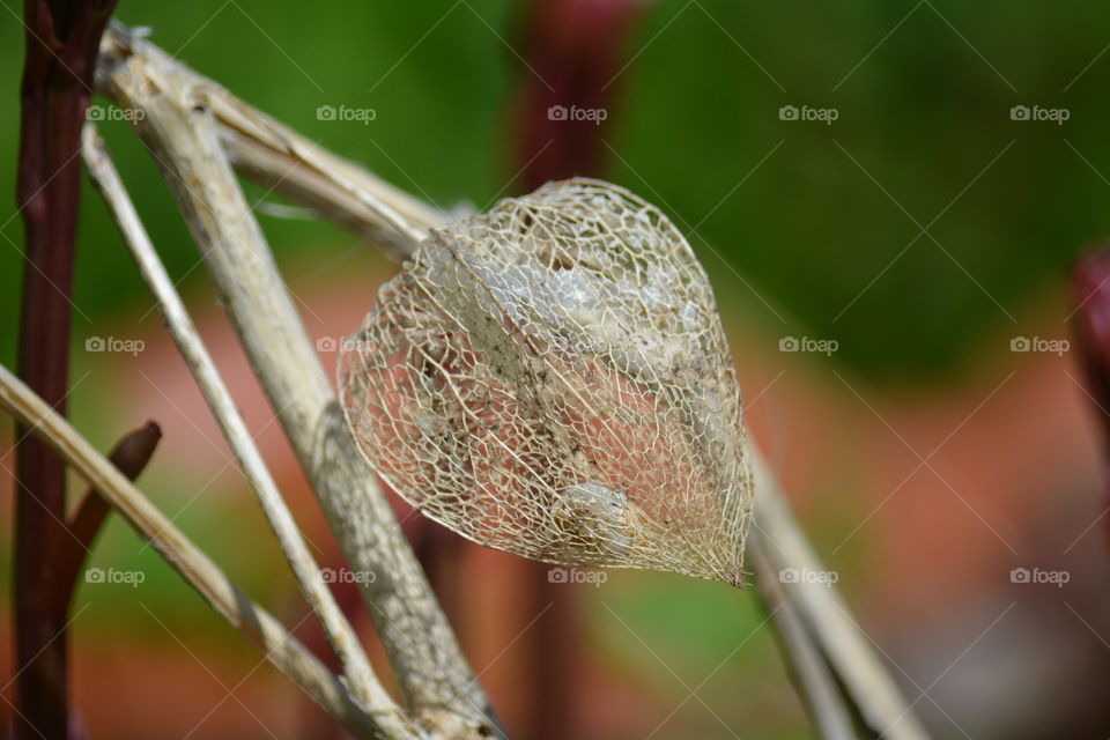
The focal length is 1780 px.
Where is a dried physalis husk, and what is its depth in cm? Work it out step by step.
Location: (557, 387)
Edges: (405, 269), (745, 530)
Size in pixels = √((745 - 405)² + (530 - 269)²) = 429 px
Real size ≈ 3.4 cm
Distance from the camera = focal length × real size / size in pixels = 1780 × 3.4 / 429 = 14.1 cm
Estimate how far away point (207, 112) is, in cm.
14.9
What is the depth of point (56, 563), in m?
0.144
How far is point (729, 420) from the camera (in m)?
0.142
